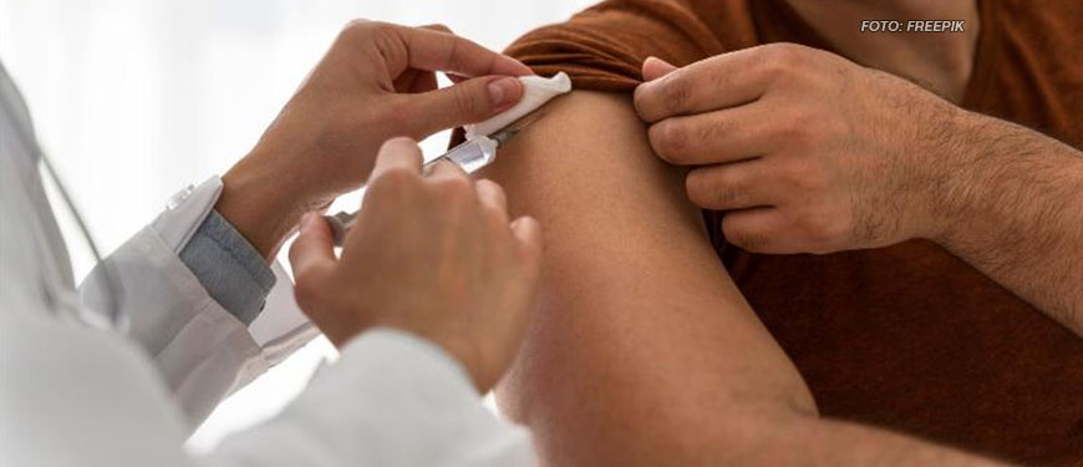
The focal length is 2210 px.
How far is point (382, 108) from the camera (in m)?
1.26
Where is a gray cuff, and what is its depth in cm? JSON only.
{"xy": [229, 268], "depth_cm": 127.4}
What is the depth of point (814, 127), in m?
1.25
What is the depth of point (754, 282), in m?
1.38
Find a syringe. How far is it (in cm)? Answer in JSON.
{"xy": [458, 156], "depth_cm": 121.4}
